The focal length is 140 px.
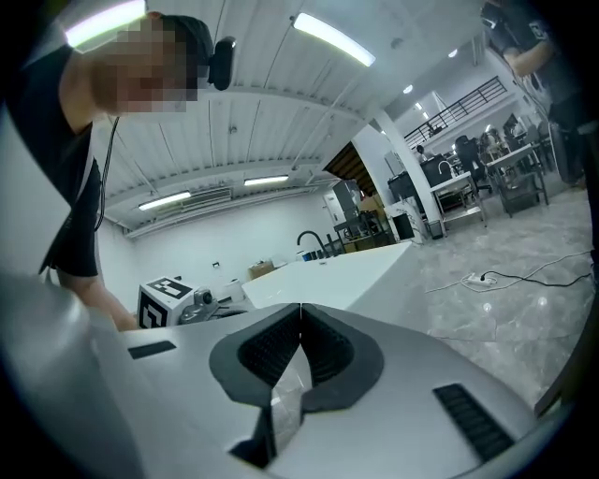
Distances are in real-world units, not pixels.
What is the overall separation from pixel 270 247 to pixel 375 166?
374.9cm

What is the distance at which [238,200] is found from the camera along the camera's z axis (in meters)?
3.835

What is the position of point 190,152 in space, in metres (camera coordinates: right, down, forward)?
(-1.947, -1.464, 1.911)

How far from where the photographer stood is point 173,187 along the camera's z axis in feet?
8.082

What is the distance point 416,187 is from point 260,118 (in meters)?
2.982

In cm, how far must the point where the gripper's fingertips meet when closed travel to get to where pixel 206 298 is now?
15.0

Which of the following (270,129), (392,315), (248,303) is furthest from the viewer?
(248,303)

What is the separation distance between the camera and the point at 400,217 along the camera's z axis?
2121 mm

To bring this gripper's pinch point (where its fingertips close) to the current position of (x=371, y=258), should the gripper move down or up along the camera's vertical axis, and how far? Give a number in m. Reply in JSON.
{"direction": "down", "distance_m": 0.074}

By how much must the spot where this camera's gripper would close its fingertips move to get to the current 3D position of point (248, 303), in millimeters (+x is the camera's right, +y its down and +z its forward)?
(-1173, 1518, 2808)

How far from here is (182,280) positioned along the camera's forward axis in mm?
3099

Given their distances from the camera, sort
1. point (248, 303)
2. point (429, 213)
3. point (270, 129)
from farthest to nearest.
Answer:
point (248, 303) > point (270, 129) > point (429, 213)

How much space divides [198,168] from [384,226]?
14.121ft

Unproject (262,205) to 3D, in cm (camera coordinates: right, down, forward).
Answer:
(-125.5, -96.9, 453.1)

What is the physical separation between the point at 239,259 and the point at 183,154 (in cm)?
296.0

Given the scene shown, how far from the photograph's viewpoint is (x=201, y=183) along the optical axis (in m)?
2.899

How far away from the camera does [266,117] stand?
1.962 meters

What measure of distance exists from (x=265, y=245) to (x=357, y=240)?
2.700 m

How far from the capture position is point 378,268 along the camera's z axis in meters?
0.518

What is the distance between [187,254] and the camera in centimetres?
330.3

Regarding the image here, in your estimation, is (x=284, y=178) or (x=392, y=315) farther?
(x=284, y=178)

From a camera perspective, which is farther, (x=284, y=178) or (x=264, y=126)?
(x=284, y=178)

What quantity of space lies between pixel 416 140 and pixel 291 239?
828.0cm

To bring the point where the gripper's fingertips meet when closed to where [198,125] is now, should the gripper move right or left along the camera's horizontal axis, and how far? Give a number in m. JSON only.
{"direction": "left", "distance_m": 1.530}

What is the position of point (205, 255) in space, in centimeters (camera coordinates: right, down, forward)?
(-267.2, 60.1, 351.4)

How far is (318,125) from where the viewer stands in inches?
90.80

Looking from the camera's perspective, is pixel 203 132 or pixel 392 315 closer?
pixel 392 315
